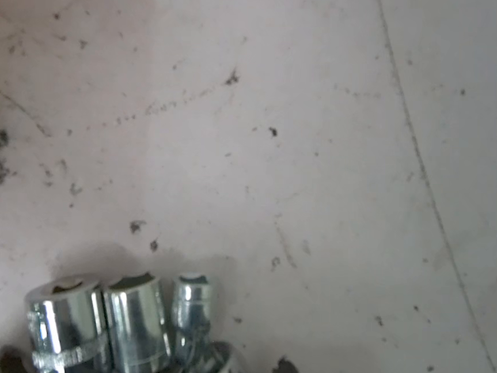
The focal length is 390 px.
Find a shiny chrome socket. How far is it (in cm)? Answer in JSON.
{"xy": [67, 324], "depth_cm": 8.4}
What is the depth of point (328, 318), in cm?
10.2
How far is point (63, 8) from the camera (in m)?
0.097
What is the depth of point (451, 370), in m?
0.105
